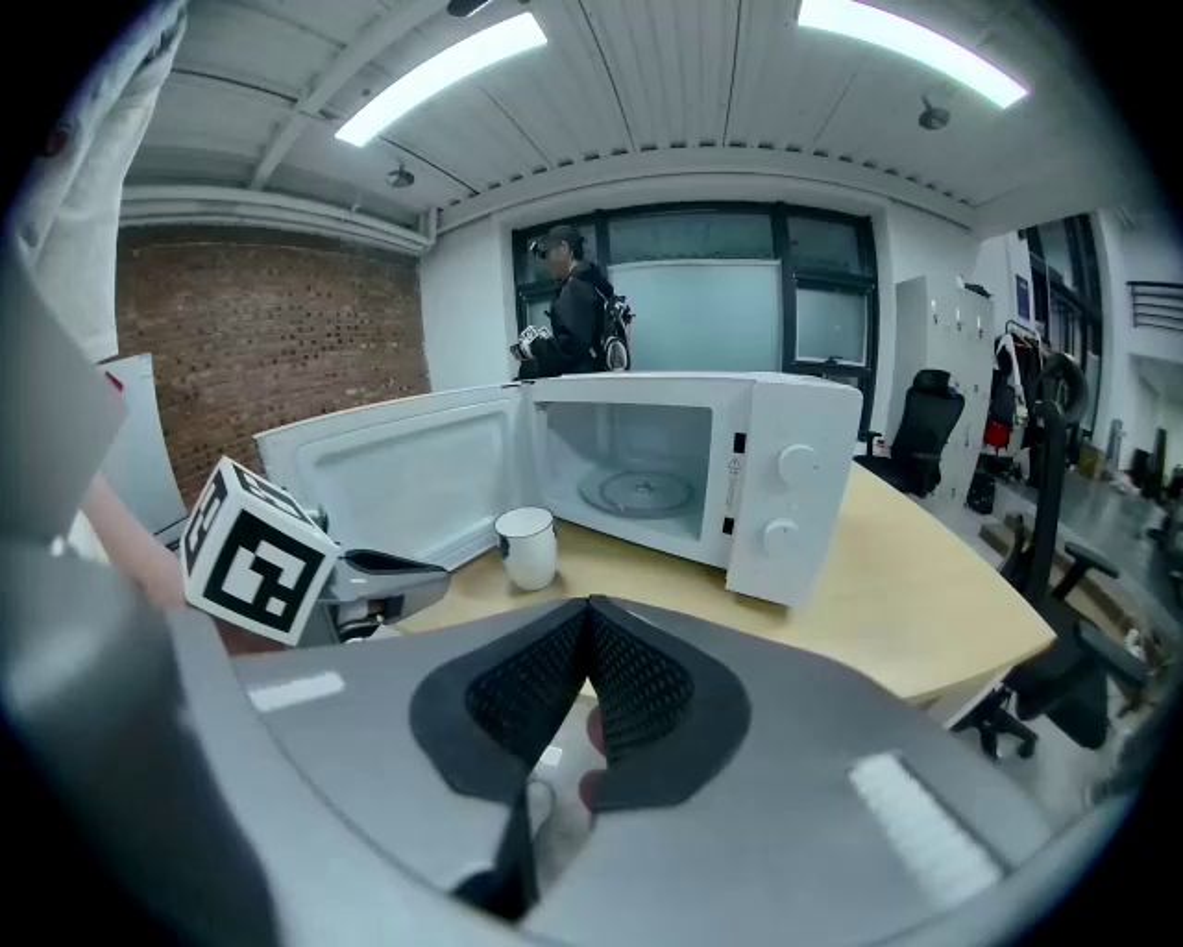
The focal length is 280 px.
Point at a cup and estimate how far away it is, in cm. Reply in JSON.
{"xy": [527, 548], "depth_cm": 31.5}
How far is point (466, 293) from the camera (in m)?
2.51
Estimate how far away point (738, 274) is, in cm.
196.1
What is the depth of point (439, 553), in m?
0.35
